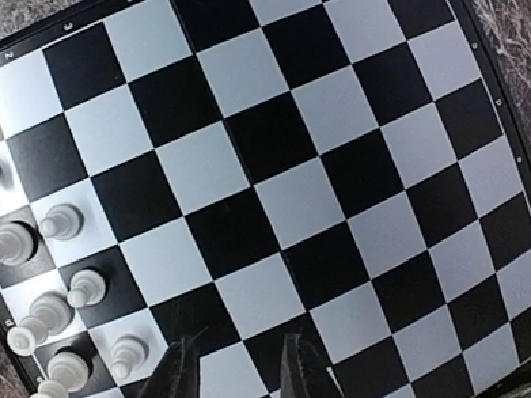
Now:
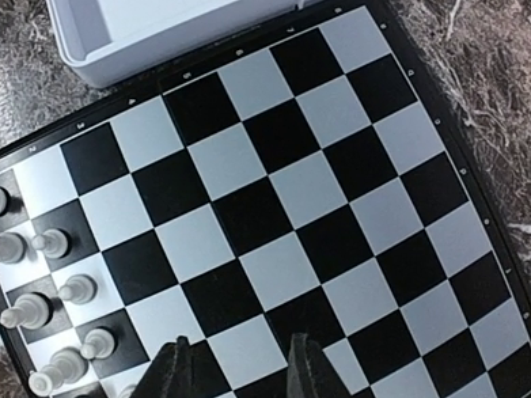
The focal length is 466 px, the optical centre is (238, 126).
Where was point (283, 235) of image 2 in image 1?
[305, 161]
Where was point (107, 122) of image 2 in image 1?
[101, 23]
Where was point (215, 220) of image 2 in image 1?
[227, 141]
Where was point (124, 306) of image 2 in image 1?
[117, 242]
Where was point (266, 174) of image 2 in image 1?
[289, 89]
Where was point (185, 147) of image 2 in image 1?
[194, 53]
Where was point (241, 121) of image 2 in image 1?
[260, 26]
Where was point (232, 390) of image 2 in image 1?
[242, 340]
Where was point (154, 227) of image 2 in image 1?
[154, 148]
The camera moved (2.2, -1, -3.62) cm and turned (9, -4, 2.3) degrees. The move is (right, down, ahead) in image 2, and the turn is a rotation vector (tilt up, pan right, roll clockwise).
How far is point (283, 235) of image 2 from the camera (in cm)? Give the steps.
Same point in image 1: (305, 161)
Lens distortion: small
With the camera's turn undone = (305, 161) rotated by (-9, 4, -2.3) degrees = (344, 234)
Shift in x = 344 − 283 = 61 px
Pixels from centre = 344 − 238 = 106 px
Depth = (focal length × move right − pixels from centre × move ahead) ÷ shift = (466 × 2.2 − 106 × (-3.62)) ÷ 61 = (1025.2 − (-383.72)) ÷ 61 = 1408.92 ÷ 61 = 23.1 cm
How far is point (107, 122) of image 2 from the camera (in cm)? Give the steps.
Same point in image 1: (101, 23)
Lens distortion: too large to triangulate
Depth by eye ≈ 24.7 cm
